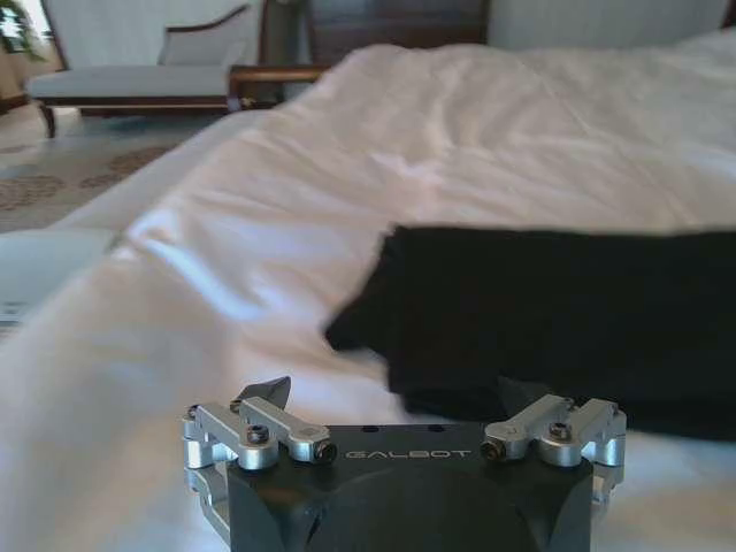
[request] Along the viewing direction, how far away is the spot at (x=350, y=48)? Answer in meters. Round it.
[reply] About 2.85 m from the camera.
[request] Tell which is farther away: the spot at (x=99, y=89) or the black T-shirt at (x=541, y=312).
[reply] Probably the spot at (x=99, y=89).
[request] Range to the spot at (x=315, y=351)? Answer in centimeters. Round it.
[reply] Looks like 28 cm.
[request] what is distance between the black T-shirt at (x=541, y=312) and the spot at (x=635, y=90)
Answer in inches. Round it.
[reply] That's roughly 30 in.
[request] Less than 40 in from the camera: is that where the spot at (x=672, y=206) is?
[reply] Yes
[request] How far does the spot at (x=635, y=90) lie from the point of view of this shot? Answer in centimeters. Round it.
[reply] Looks like 83 cm.
